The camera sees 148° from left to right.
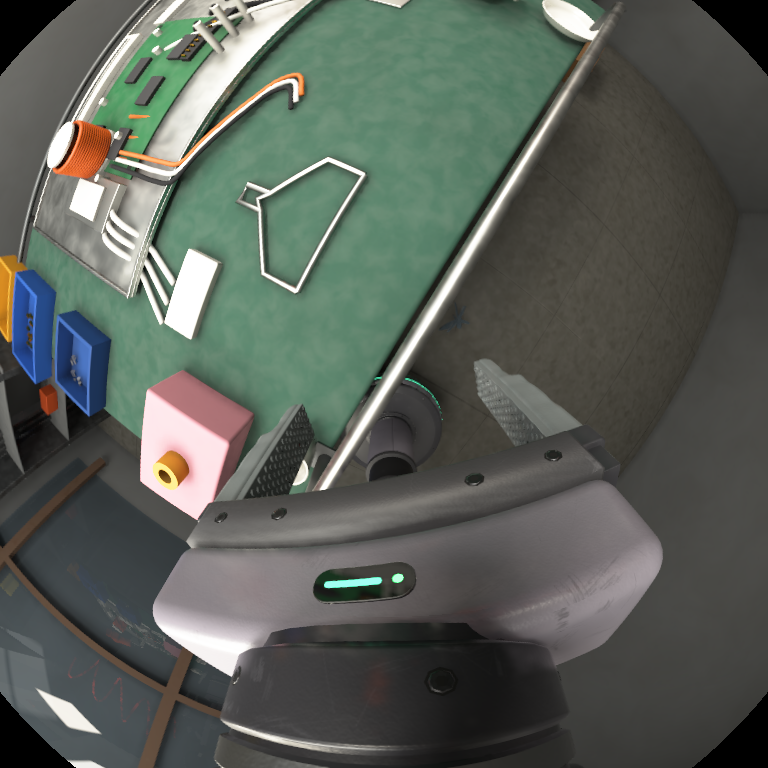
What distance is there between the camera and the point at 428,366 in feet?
4.40

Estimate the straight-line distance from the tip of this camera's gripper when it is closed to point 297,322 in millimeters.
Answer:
438

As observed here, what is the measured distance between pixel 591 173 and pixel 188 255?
1.74 m

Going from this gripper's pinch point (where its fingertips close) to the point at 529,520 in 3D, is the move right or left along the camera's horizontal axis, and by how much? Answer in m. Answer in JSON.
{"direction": "right", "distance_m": 0.023}

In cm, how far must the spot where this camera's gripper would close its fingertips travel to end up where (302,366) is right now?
44.7

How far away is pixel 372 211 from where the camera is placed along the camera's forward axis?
1.611 feet

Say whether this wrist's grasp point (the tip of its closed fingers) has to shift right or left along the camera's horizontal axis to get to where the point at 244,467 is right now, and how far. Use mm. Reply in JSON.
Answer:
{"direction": "left", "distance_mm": 68}

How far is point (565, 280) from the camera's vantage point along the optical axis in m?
1.18

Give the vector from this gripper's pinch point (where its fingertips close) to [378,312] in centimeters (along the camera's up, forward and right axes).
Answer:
(14.7, 37.2, -1.5)

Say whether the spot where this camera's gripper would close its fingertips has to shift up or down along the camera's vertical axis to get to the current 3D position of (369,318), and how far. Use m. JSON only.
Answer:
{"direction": "up", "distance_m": 0.136}

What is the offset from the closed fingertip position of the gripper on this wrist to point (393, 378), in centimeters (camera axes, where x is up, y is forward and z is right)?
(1.8, 21.2, 0.9)

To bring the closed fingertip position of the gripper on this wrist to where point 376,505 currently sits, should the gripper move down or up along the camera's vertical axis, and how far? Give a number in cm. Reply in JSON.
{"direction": "down", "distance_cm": 1.8}

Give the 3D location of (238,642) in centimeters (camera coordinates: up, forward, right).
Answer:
(-4.8, 3.5, -2.7)

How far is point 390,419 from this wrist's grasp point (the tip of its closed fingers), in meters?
0.92

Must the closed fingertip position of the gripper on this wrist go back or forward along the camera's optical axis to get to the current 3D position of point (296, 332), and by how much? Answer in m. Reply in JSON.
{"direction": "forward", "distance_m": 0.386}

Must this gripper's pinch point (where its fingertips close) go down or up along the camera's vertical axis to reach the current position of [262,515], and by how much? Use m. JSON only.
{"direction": "down", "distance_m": 0.025}

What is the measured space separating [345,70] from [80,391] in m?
1.13

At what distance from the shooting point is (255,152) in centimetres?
43.9

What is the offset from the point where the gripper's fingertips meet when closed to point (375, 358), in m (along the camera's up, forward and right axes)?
(0.061, 0.403, -0.021)

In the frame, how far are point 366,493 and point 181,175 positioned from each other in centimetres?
71.1
